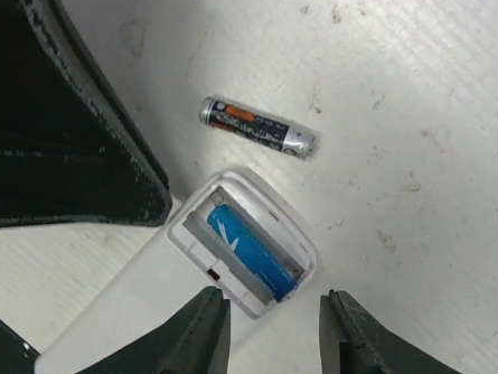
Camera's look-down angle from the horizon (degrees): 72°
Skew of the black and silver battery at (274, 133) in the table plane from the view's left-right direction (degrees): 16°
